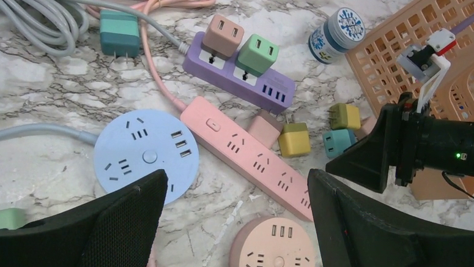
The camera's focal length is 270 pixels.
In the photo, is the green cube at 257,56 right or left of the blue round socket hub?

right

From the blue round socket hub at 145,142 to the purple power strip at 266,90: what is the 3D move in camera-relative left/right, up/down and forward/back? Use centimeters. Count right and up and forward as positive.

13.5, 7.2, 8.5

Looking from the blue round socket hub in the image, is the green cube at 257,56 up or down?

up

